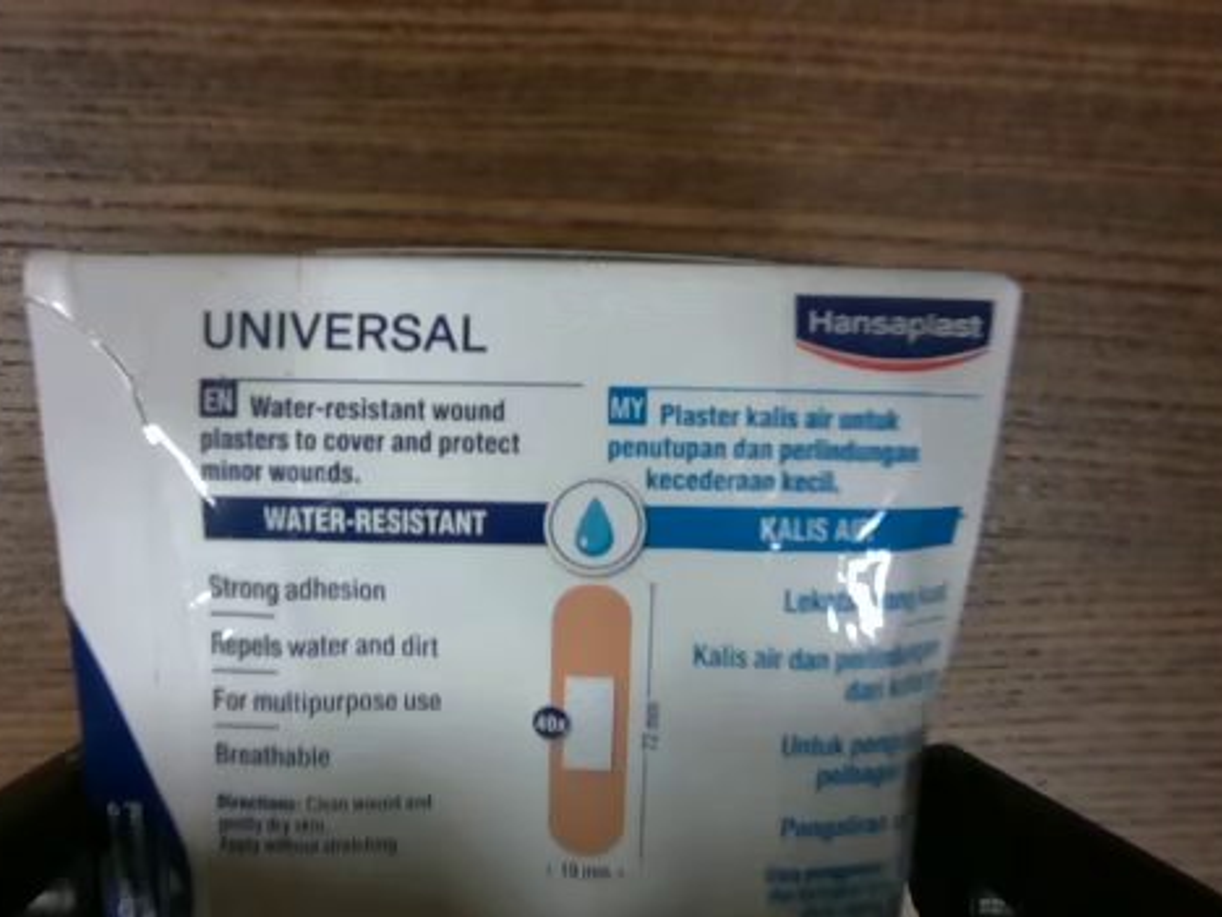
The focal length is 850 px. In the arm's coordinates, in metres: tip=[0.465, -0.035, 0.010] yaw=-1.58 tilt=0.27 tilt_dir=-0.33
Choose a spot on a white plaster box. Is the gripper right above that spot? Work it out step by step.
White plaster box: at (523, 602)
Going straight down, the gripper lands at: (536, 778)
Error right in the image ≈ -0.003 m
Error up in the image ≈ 0.028 m
Image right, in the arm's axes = (cos(yaw), sin(yaw)) = (cos(-1.58), sin(-1.58)) = (-0.009, -1.000)
Image up, in the arm's axes = (-sin(yaw), cos(yaw)) = (1.000, -0.009)
Move = error right × image right + error up × image up = -0.003 × (-0.009, -1.000) + 0.028 × (1.000, -0.009) = (0.028, 0.003) m
Target = tip + move = (0.465, -0.035) + (0.028, 0.003) = (0.493, -0.032) m
Length of the move = √(0.028² + 0.003²) = 0.028 m
Lined up (within 0.02 m)? 0.028 ≥ 0.02, so no
